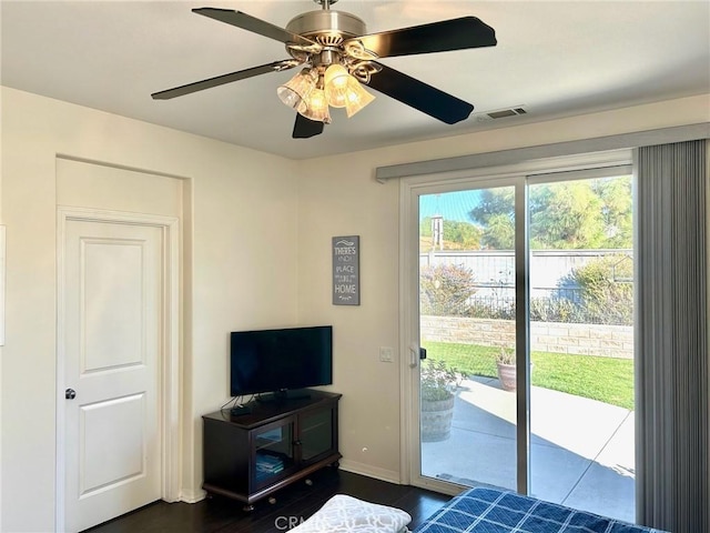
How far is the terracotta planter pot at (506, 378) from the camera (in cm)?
347.3
